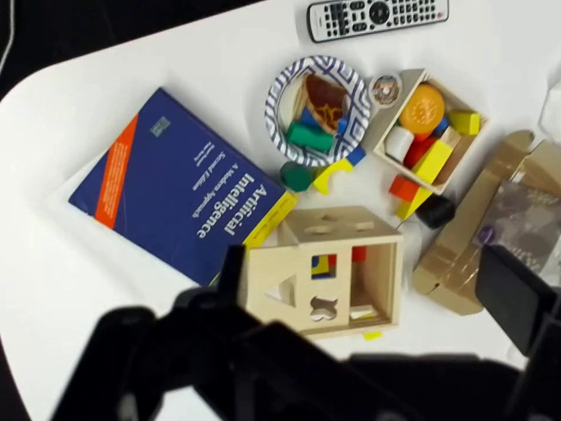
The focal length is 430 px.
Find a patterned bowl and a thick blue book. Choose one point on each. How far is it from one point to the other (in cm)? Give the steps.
Patterned bowl: at (325, 66), depth ≈ 58.1 cm
Thick blue book: at (174, 190), depth ≈ 57.0 cm
Offset across the image ≈ 26.3 cm
Depth offset = 58.1 − 57.0 = 1.1 cm
Total distance = √(offset across the image² + depth offset²) = √(26.3² + 1.1²) = 26.3 cm
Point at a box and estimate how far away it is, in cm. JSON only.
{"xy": [543, 170], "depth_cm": 65.6}
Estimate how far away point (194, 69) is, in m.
0.57
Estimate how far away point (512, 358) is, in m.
0.82
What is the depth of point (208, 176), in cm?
57.8
